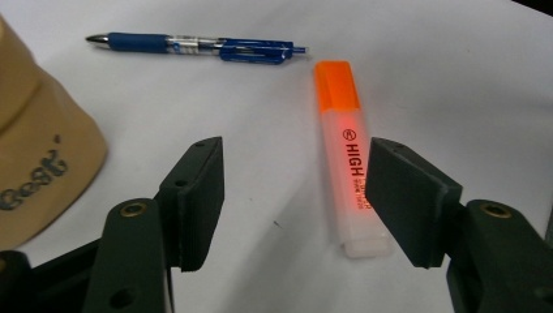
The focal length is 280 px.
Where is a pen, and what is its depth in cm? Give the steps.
Pixel: (239, 50)
Endpoints: (90, 42), (293, 53)
Size in the image = sqrt((293 - 90)^2 + (53 - 42)^2) = 203 px
True size: about 13.6 cm
Depth = focal length * true size / size in the image = 280 * 13.6 / 203 = 18.8 cm
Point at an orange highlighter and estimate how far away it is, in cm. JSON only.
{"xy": [363, 232], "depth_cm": 13.6}
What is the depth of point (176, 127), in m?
0.167
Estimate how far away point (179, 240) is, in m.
0.070
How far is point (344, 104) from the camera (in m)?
0.166
